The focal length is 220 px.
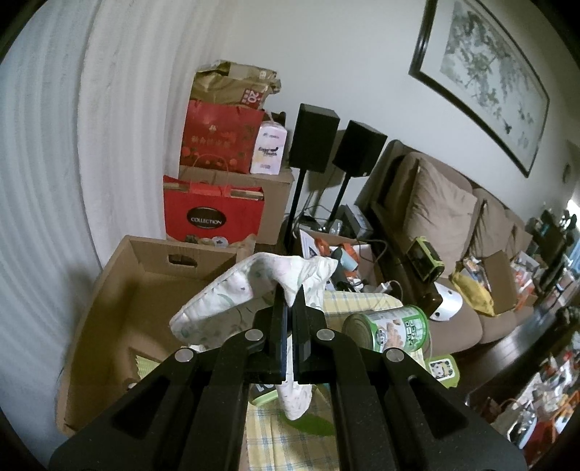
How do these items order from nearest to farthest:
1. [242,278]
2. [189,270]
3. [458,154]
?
[242,278]
[189,270]
[458,154]

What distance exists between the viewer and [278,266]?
0.375ft

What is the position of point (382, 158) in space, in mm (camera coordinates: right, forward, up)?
(506, 1076, 401)

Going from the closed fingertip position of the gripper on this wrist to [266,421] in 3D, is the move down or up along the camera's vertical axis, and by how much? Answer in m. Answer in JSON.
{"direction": "down", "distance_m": 0.234}

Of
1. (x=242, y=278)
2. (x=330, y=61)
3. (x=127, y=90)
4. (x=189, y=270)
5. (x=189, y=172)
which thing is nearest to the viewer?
(x=242, y=278)

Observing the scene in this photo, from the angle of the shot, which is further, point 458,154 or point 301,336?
point 458,154

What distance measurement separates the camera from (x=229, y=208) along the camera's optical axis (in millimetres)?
612

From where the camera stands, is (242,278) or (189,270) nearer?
(242,278)

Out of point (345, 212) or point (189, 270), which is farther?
point (345, 212)

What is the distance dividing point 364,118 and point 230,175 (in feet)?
2.36

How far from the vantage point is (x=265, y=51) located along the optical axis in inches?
27.55

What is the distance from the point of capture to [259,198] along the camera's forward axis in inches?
24.56

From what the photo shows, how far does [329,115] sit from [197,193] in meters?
0.48

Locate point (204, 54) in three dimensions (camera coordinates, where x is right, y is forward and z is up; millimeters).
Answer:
(-251, 483, 547)

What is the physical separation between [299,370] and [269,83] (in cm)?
67.8

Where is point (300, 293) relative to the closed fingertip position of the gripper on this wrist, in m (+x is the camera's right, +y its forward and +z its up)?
(0.007, -0.020, 0.005)

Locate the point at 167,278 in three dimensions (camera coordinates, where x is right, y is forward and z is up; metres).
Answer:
(-0.239, 0.396, -0.088)

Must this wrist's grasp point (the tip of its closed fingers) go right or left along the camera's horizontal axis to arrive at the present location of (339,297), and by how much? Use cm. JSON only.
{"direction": "right", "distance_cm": 11.5}

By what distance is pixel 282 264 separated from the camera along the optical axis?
4.56 inches

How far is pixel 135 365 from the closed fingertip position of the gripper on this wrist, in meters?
0.31

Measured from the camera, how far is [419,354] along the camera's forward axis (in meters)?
0.38

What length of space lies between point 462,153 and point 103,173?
1653mm

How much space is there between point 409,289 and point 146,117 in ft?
2.82

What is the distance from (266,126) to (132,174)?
0.42 m

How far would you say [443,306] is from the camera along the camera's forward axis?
677 millimetres

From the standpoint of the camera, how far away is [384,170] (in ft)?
3.51

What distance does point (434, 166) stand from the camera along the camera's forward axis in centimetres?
88.2
